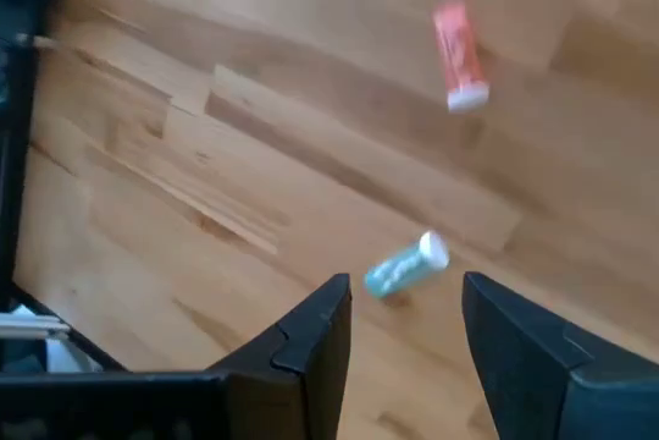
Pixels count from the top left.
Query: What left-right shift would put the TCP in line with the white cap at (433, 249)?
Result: Right 3.2 cm
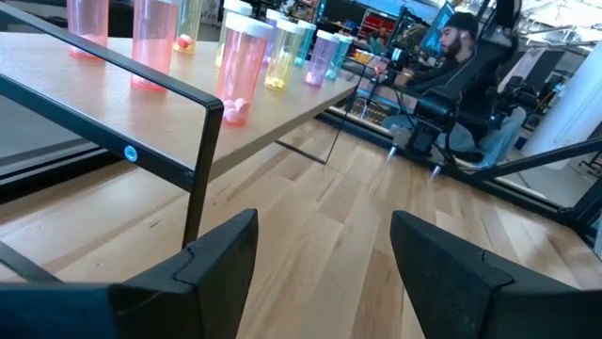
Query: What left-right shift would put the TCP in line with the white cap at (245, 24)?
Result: Left 4.1 cm
